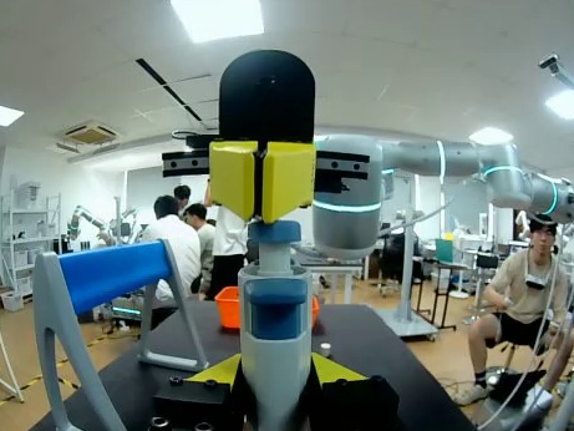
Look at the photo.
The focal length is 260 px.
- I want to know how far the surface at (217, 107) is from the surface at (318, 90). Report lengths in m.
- Close to 1.329 m.
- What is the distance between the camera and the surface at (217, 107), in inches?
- Around 128.4 in.
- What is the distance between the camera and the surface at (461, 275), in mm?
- 3850 mm or so.
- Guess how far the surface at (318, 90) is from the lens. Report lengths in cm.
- 289.5 cm.
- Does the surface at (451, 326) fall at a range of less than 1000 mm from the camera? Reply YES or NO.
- NO
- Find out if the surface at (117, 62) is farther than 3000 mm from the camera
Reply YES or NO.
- NO
